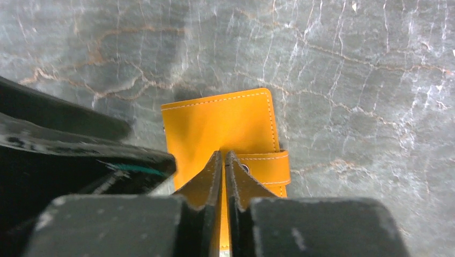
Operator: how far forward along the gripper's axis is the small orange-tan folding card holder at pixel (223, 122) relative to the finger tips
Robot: About 2.0 centimeters, forward only.
